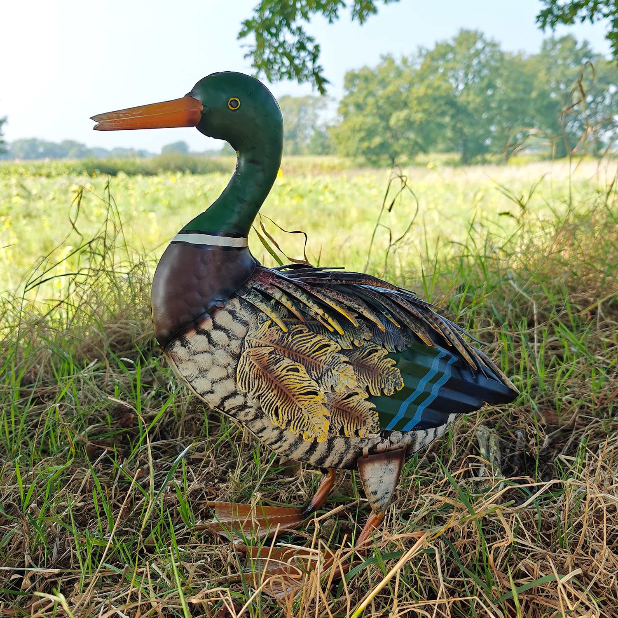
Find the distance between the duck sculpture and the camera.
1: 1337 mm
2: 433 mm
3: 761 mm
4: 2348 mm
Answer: 3
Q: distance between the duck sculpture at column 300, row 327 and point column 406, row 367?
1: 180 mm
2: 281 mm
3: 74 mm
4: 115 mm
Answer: 4
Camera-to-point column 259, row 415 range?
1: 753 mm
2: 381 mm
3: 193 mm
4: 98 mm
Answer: 1
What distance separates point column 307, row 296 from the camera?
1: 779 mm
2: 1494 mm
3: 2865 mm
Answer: 1
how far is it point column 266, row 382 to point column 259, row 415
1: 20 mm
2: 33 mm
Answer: 2
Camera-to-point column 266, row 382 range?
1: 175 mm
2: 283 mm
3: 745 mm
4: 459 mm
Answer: 3
